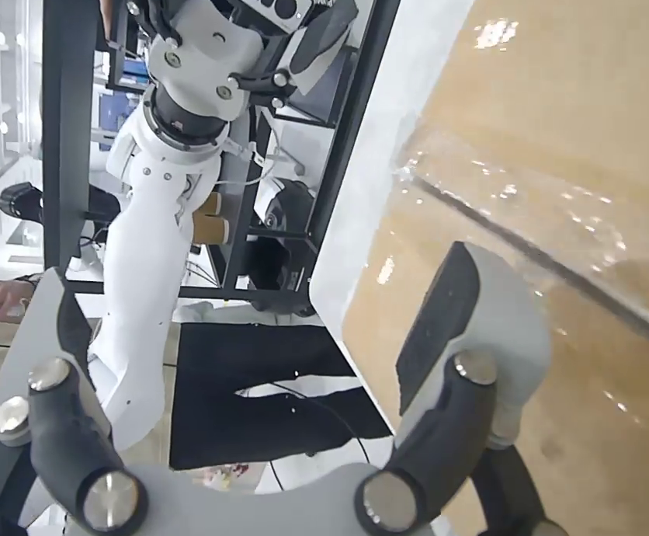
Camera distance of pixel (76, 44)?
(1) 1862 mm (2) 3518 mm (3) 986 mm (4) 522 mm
(4) 522 mm
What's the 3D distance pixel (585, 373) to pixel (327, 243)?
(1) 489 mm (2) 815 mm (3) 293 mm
(1) 489 mm
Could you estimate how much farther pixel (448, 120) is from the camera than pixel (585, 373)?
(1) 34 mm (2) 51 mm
(2) 51 mm
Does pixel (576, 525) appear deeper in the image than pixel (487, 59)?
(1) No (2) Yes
(1) No
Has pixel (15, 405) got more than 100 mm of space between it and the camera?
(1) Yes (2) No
(2) No
